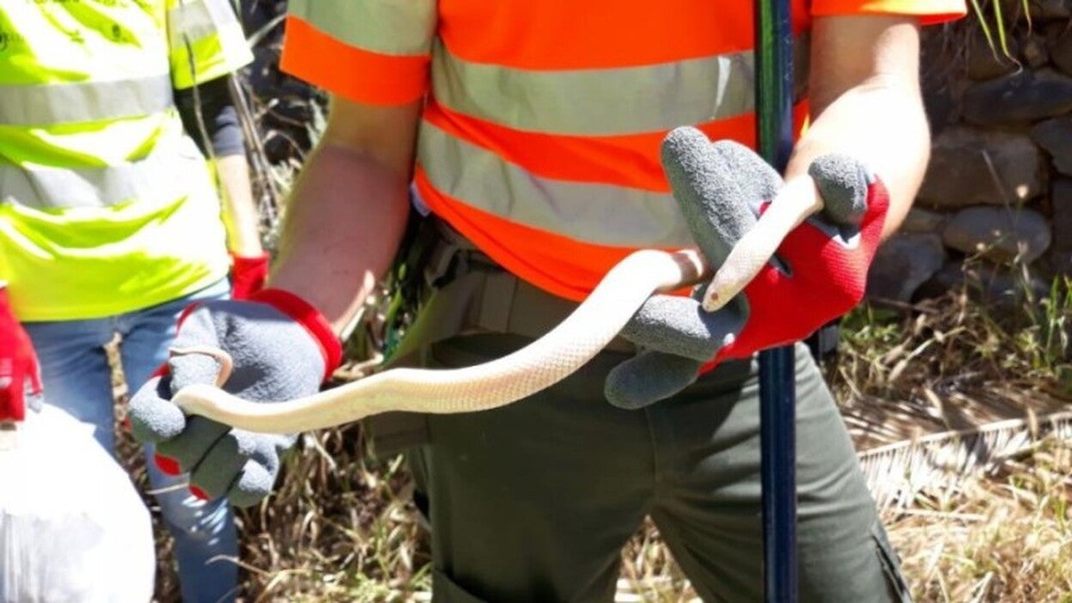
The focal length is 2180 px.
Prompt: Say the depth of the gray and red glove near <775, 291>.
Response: 5.2 ft

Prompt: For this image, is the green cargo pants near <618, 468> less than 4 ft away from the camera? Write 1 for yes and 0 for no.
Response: 0

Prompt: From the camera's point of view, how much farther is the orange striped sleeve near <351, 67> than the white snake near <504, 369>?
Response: 1.5 ft

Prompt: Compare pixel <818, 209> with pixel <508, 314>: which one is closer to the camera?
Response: pixel <818, 209>

